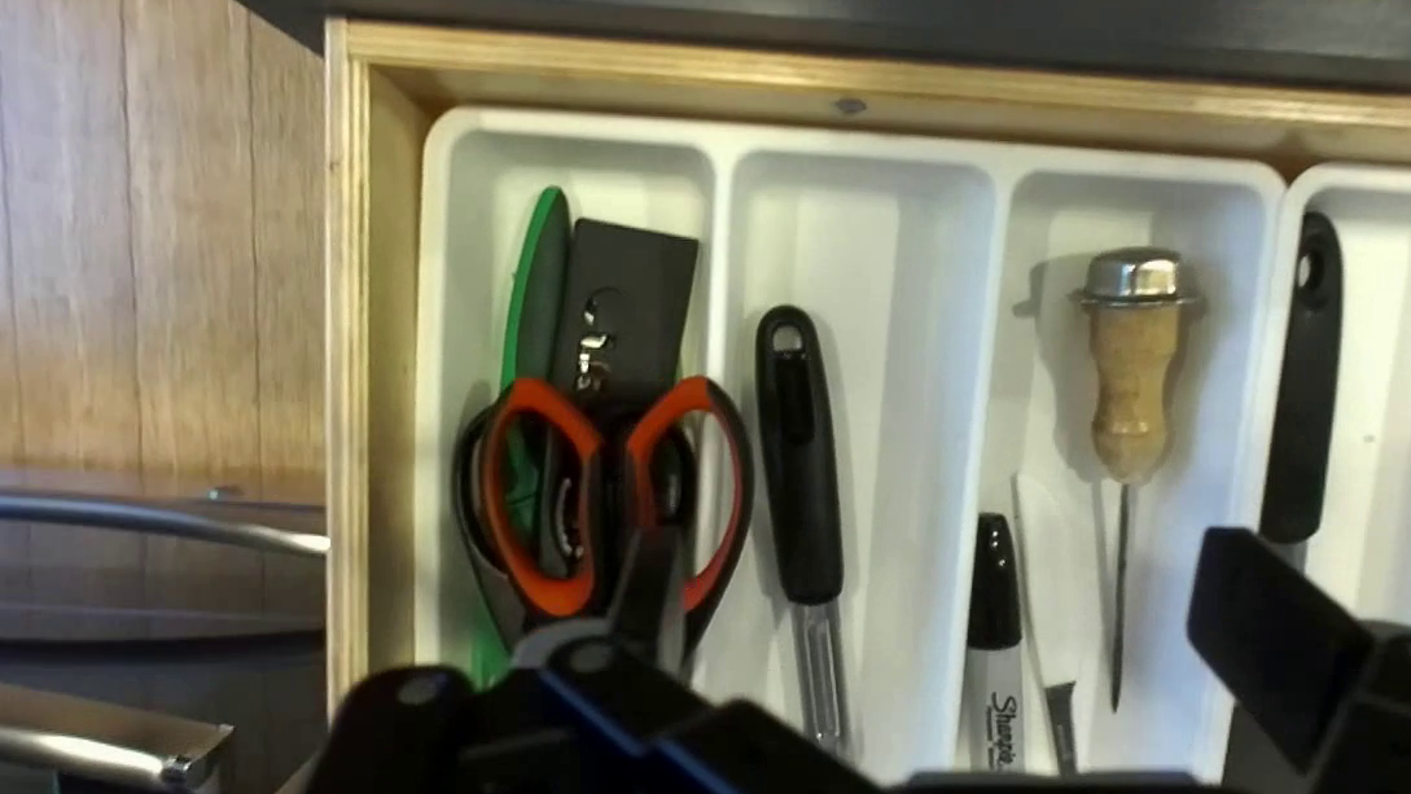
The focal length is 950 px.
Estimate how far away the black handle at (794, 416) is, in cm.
35.3
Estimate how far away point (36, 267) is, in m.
1.07
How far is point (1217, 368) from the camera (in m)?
0.34
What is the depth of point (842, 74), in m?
0.30
